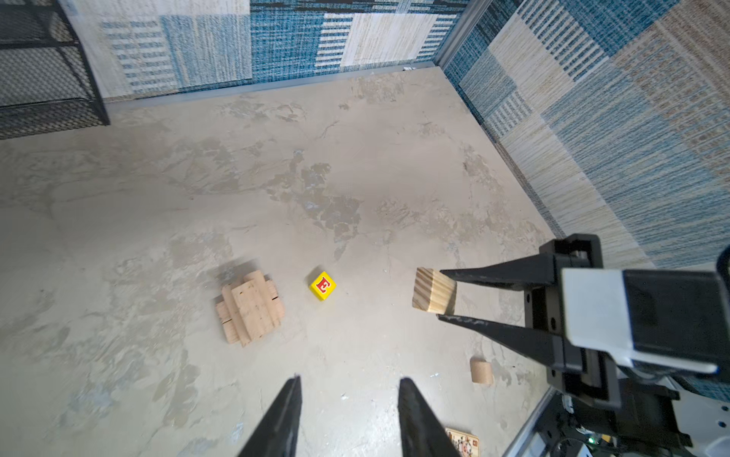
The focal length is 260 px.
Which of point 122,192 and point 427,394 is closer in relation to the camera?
point 122,192

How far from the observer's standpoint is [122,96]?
0.413 m

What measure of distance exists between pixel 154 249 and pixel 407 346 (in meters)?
0.388

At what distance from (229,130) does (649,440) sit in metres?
0.728

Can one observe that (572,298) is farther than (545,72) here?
No

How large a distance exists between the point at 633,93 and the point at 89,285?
3.045ft

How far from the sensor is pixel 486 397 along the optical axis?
0.418 meters

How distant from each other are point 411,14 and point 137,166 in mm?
621

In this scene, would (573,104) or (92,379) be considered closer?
(92,379)

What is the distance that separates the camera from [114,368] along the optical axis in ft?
0.941

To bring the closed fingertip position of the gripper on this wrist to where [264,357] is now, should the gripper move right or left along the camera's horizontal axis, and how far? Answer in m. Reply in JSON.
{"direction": "left", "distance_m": 0.113}

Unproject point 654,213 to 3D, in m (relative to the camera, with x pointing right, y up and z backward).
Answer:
(0.624, 0.014, -0.524)

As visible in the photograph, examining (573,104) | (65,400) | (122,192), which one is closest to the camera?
(65,400)

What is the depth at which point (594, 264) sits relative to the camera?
0.562 feet

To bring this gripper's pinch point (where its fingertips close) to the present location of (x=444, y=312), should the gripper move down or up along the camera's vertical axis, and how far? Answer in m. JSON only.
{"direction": "down", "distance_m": 0.019}

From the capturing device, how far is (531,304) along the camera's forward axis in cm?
21.4

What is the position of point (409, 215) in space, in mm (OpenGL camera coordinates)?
(115, 9, -502)

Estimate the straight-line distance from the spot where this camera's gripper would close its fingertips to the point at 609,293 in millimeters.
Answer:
114

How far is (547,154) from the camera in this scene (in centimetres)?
63.8

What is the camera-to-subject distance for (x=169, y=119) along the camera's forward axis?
414 mm

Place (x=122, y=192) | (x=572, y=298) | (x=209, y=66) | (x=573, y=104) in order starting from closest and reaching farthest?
(x=572, y=298) < (x=122, y=192) < (x=209, y=66) < (x=573, y=104)

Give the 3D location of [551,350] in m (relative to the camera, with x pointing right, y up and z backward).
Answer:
(0.131, -0.079, -0.166)

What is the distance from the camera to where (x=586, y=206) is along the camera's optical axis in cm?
60.8

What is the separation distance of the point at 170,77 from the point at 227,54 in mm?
101

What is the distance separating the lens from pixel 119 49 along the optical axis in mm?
365

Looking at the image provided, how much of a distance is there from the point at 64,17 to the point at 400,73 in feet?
1.986

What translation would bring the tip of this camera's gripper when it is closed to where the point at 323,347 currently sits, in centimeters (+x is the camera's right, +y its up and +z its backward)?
(-3.8, -11.9, -27.1)
